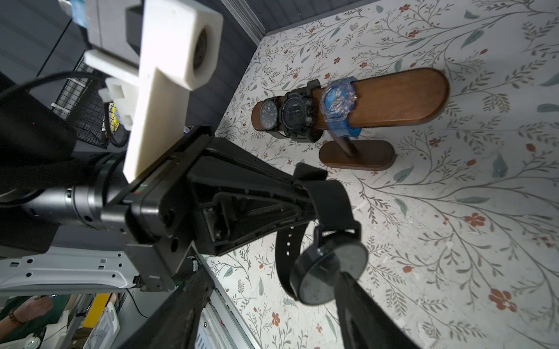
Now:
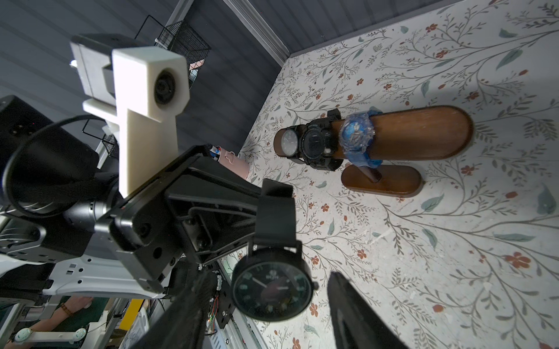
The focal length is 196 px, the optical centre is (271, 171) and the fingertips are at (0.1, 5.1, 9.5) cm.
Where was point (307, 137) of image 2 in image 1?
[288, 107]
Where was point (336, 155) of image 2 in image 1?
[317, 124]
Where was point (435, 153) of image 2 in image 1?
[414, 116]
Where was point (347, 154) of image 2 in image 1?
[329, 122]
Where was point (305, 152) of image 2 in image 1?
[286, 123]
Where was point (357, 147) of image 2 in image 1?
[338, 113]
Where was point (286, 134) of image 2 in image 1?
[264, 106]
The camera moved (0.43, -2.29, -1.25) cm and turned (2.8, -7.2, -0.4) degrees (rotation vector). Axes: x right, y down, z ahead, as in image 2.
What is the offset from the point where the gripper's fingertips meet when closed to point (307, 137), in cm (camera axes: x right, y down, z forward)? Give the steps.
Same point in image 1: (288, 107)
Lens distortion: small, but non-square pixels can throw off triangulation
Depth ≈ 27.0 cm
Right of the camera ≈ 5.1 cm
Down from the camera ≈ -4.4 cm
From the fingertips = (right, down, depth) - fingertips = (5.1, -4.4, 27.0) - (0.1, 5.1, 9.5) = (5.0, -9.5, 17.5) cm
Between the fingers? no
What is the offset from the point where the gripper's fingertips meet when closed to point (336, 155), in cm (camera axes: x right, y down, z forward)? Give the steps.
Same point in image 1: (317, 124)
Lens distortion: small, but non-square pixels can throw off triangulation
Depth ≈ 25.3 cm
Right of the camera = (x - centre x) × depth / focal length = (336 - 271) × 25.3 / 196 = 8.4 cm
Down from the camera = (y - centre y) × depth / focal length = (155 - 171) × 25.3 / 196 = -2.1 cm
From the fingertips = (right, down, depth) - fingertips = (8.4, -2.1, 25.3) - (0.1, 5.1, 9.5) = (8.3, -7.2, 15.8) cm
Between the fingers? no
